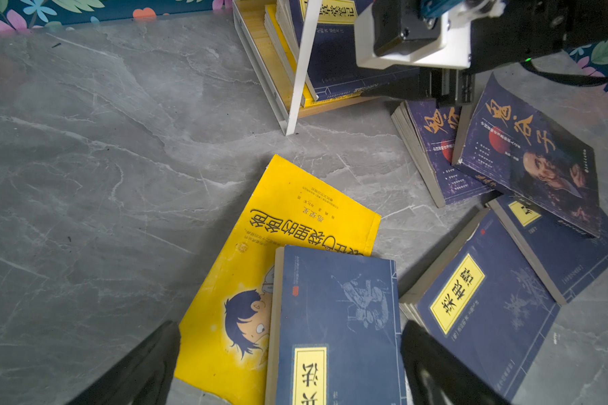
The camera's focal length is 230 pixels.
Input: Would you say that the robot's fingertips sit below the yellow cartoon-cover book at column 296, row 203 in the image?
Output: yes
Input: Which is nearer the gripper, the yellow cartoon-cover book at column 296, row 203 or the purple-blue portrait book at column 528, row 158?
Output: yellow cartoon-cover book
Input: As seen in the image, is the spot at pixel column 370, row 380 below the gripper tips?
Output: yes
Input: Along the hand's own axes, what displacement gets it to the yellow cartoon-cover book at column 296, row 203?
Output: 0.8 cm to the right; 2.3 cm down; 16.1 cm forward
